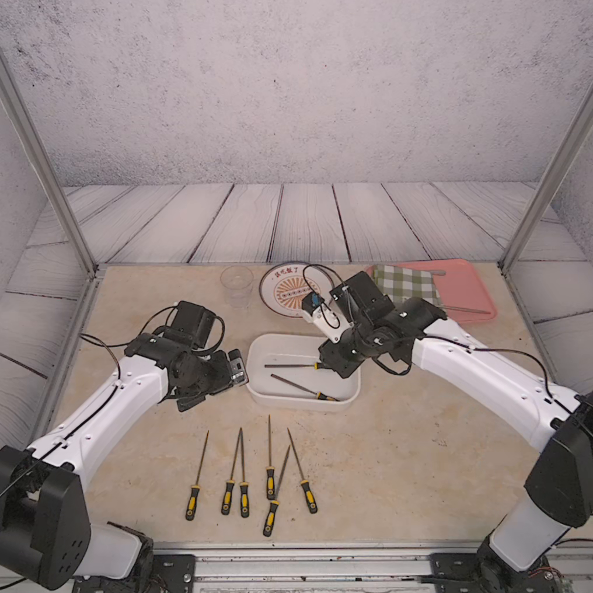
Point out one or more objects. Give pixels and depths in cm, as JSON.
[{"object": "aluminium front rail", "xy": [341, 580], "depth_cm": 75.9}, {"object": "leftmost yellow-black file", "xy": [192, 506], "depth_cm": 82.2}, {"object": "clear plastic cup", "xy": [236, 282], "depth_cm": 114.9}]
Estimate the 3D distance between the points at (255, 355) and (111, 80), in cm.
64.8
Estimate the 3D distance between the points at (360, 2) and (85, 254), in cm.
90.0
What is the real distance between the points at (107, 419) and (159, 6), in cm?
73.1
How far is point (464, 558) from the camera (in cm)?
76.4
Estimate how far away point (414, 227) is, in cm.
119.1
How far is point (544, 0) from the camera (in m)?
0.79
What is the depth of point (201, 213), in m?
1.14
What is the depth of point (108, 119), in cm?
95.6
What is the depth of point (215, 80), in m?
0.90
